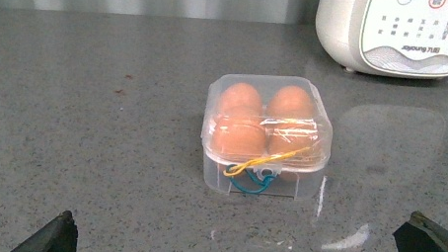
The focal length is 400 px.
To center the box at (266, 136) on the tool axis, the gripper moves 0.041 m to the right and 0.076 m down.
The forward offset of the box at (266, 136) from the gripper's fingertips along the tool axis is 0.184 m.
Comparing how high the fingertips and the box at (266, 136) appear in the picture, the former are lower.
